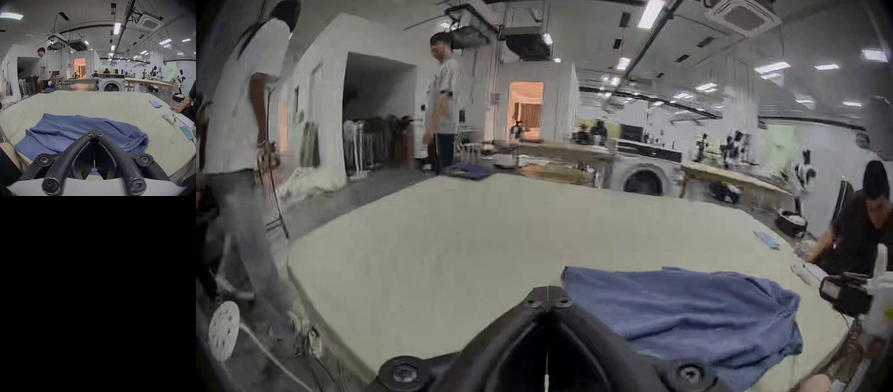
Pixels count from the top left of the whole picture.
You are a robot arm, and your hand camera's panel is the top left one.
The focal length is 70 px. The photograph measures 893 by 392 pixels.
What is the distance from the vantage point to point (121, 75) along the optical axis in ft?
4.898

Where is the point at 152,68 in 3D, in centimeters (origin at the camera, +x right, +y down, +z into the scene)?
(410.2, -215.1, 411.3)

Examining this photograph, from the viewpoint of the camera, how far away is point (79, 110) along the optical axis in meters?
0.539

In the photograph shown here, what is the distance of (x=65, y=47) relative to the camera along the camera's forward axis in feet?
15.993

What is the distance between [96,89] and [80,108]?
4.502ft

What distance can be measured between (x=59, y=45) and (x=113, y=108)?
6190 millimetres

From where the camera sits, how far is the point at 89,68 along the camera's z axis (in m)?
6.099

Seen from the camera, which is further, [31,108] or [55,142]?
[31,108]

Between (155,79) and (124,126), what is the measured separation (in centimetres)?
446.8

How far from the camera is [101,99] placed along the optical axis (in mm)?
788

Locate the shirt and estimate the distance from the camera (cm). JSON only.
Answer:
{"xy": [70, 129], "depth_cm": 33.1}

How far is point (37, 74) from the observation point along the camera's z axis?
3.782 m

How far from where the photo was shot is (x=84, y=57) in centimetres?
576.7

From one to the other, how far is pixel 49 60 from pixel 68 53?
74.06 inches

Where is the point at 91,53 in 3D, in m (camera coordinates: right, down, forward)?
(-0.574, -3.881, 5.638)

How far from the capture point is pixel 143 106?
1.955 feet

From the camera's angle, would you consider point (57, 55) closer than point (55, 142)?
No

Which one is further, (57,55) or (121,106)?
(57,55)
